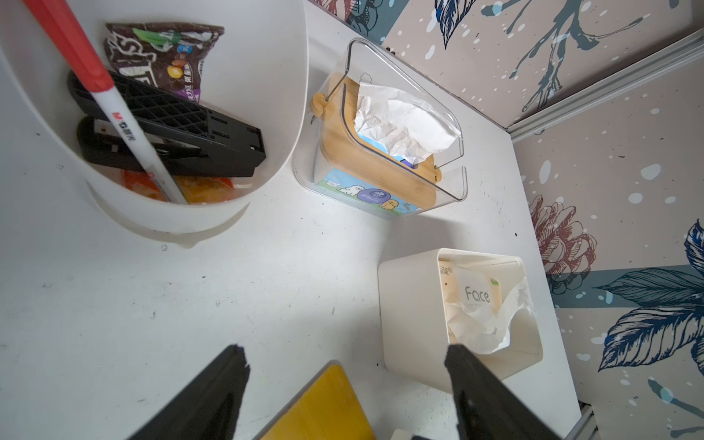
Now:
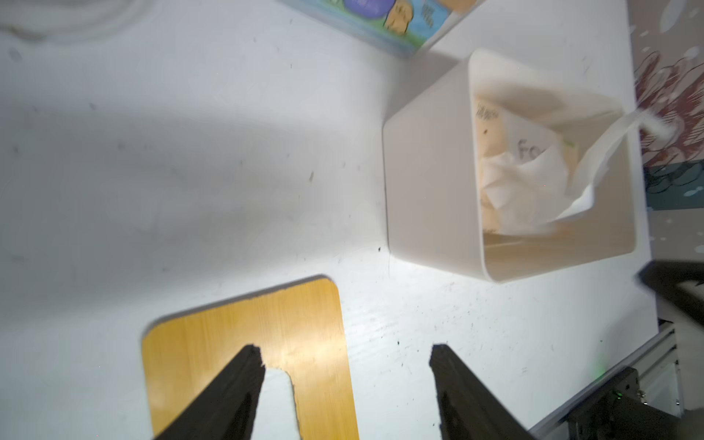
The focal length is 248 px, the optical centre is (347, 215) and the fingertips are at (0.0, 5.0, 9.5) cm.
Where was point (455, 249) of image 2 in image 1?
[430, 368]
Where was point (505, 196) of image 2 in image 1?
[461, 329]
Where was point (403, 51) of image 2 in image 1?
[390, 215]
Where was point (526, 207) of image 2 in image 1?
[474, 339]
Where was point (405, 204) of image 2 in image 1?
[397, 331]
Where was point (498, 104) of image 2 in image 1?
[451, 262]
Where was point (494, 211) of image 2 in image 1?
[456, 338]
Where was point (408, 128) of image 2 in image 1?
[398, 278]
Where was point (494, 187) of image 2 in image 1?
[454, 322]
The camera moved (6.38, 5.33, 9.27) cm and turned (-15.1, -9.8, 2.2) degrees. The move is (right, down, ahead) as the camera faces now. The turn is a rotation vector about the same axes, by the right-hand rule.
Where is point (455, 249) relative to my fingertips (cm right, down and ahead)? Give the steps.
Match in image 1: (430, 368)
Lens distortion: small, but non-square pixels can throw off triangulation
Estimated depth ≈ 15.1 cm
Right of the camera = (x − centre x) × depth ÷ focal length = (455 − 347) × 15.1 ÷ 248 = 6.6 cm
Down from the camera = (y − centre y) × depth ÷ focal length = (249 − 215) × 15.1 ÷ 248 = 2.1 cm
From the fingertips = (right, down, depth) − fingertips = (6.6, 2.1, 15.1) − (0.0, 5.0, 9.5) = (6.6, -2.9, 5.6) cm
Between the fingers? no
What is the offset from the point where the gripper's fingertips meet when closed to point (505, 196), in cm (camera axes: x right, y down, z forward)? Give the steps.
Match in image 1: (461, 329)
Lens distortion: small, but non-square pixels can throw off triangulation
Estimated depth ≈ 17.3 cm
Right of the camera = (x − centre x) × depth ÷ focal length = (505 − 347) × 17.3 ÷ 248 = 11.0 cm
Down from the camera = (y − centre y) × depth ÷ focal length = (196 − 215) × 17.3 ÷ 248 = -1.3 cm
From the fingertips = (right, down, depth) − fingertips = (11.0, -1.3, 17.3) − (0.0, 5.0, 9.5) = (11.0, -6.3, 7.8) cm
Between the fingers? no
